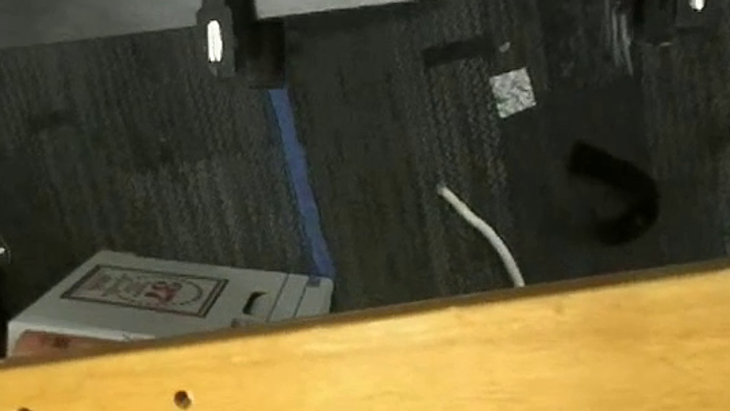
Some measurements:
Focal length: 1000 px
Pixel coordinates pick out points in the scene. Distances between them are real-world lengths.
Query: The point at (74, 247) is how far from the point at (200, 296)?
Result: 0.28 m
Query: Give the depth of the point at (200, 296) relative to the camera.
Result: 1.20 m
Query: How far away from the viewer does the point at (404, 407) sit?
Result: 0.45 m
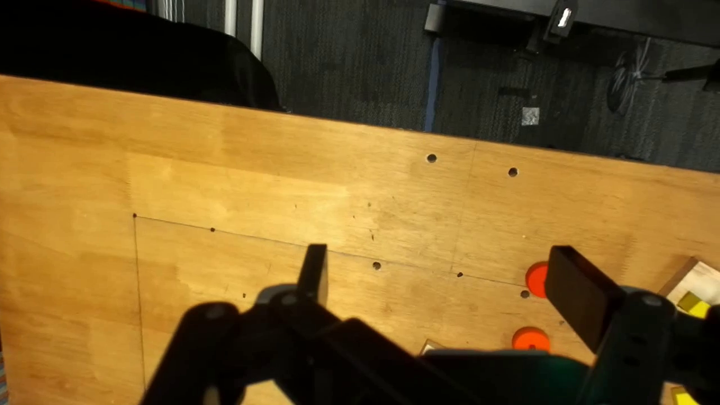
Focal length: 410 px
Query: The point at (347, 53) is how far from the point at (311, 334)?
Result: 1.25 m
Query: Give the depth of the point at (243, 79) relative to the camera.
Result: 1.22 m
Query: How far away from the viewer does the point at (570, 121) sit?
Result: 1.19 m
